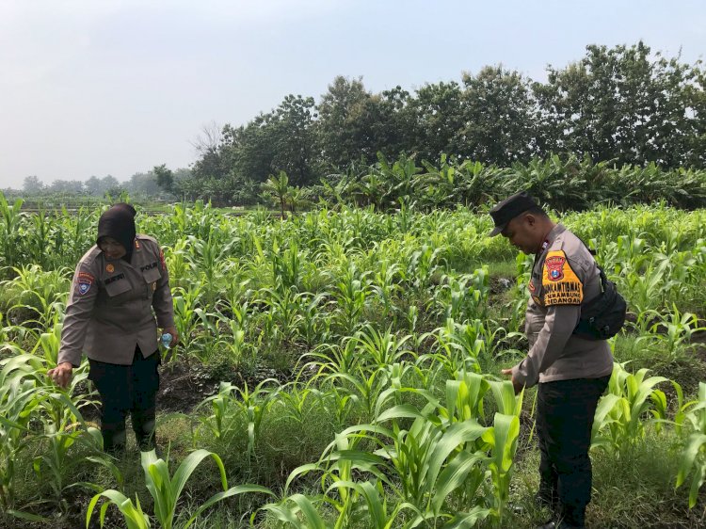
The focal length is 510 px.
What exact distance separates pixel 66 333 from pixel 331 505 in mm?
1556

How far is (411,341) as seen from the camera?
4.54 metres

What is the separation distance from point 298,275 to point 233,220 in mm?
4135

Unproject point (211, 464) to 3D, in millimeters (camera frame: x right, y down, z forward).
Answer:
(-771, 1089, 2764)

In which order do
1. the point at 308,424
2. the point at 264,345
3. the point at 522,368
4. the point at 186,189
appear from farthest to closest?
the point at 186,189 > the point at 264,345 > the point at 308,424 > the point at 522,368

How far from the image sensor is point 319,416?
307 cm

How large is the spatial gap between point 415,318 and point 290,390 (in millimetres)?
1282

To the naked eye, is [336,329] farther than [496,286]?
No

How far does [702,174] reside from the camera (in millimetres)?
18531

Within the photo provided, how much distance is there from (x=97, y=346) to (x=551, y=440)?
7.48 feet

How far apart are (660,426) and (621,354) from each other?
50.6 inches

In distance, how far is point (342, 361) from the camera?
340cm

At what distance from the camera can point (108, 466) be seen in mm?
2320

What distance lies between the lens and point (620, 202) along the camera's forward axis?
17578mm

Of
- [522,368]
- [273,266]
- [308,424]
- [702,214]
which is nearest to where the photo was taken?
[522,368]

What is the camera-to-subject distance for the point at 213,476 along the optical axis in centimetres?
267

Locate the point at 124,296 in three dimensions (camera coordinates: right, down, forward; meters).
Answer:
(-1.21, 0.17, 2.70)

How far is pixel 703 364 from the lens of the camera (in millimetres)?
3770

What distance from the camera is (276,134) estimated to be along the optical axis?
4106cm

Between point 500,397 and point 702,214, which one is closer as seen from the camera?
point 500,397

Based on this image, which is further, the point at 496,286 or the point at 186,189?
the point at 186,189

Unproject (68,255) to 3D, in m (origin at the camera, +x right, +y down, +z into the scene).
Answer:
(-3.68, -0.12, 6.55)

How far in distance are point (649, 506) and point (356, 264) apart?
386 centimetres
